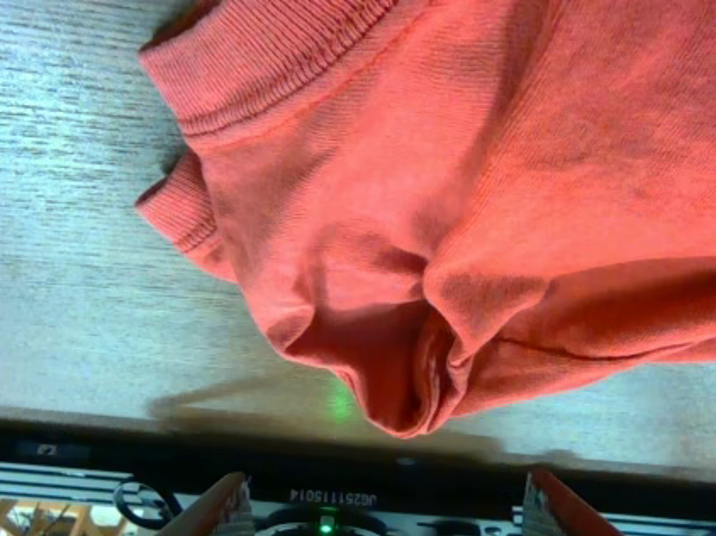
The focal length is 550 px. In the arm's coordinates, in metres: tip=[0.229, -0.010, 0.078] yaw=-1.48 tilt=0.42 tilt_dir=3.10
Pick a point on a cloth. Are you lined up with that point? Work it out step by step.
Cloth: at (523, 195)
Spot straight below the gripper: (409, 193)
Gap right in the picture ≈ 0.030 m
Gap up in the picture ≈ 0.004 m
Picture right, in the arm's axes = (cos(yaw), sin(yaw)) = (cos(-1.48), sin(-1.48)) = (0.091, -0.996)
Picture up, in the arm's axes = (-sin(yaw), cos(yaw)) = (0.996, 0.091)
Move = gap right × picture right + gap up × picture up = 0.030 × (0.091, -0.996) + 0.004 × (0.996, 0.091) = (0.007, -0.030) m
Target = tip + move = (0.229, -0.010) + (0.007, -0.030) = (0.236, -0.040) m
Length of the move = √(0.007² + (-0.030)²) = 0.031 m
Lined up (within 0.02 m)? 0.031 ≥ 0.02, so no
